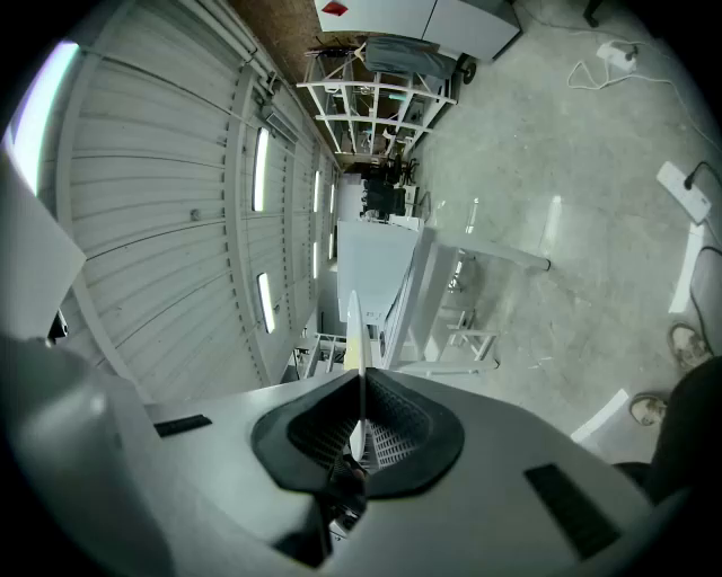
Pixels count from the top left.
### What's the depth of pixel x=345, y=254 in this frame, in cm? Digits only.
55.0

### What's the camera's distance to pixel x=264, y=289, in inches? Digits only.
104.2

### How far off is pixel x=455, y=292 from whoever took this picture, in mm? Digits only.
1593

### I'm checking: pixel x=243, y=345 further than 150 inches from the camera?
no

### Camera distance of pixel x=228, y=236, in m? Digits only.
1.986

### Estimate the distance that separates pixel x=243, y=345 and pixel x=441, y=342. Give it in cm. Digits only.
324.6

